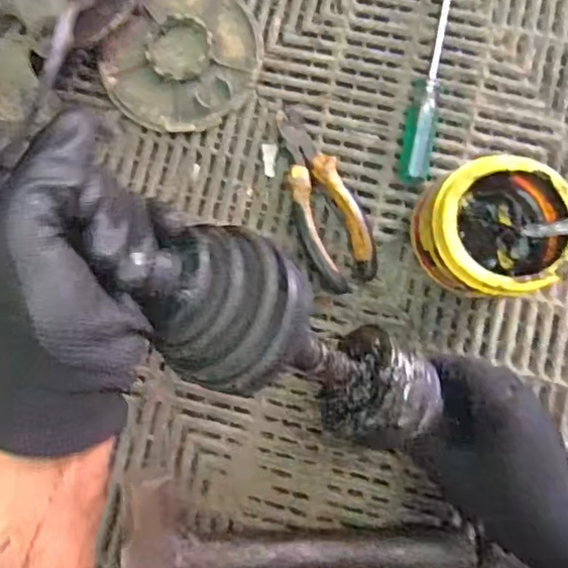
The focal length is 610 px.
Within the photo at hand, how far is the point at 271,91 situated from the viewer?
1.713 feet

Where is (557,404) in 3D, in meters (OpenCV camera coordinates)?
(0.211, 0.091, 0.540)

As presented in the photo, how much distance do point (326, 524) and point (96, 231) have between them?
0.36 meters

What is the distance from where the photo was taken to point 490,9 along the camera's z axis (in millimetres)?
541

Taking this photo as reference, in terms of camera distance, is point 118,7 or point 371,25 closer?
point 118,7

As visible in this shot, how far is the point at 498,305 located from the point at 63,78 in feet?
1.36

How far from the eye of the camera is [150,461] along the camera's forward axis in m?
0.51

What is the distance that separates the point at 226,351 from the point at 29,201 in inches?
5.07

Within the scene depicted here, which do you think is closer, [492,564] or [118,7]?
[118,7]

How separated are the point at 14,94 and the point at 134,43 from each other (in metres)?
0.13

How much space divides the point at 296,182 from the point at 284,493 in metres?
0.25

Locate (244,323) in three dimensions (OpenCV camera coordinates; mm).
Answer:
(-21, 18, 306)

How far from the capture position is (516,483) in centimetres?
42.6

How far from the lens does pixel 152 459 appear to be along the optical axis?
50.9 centimetres

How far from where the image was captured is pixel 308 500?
0.52 meters

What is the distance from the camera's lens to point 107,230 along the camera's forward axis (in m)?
0.25

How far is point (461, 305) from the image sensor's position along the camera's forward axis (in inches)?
21.26

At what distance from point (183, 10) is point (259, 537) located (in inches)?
17.49

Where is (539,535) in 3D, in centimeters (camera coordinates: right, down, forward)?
(14.8, 14.8, 41.6)

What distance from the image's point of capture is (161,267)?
0.29 m

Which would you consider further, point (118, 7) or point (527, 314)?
point (527, 314)
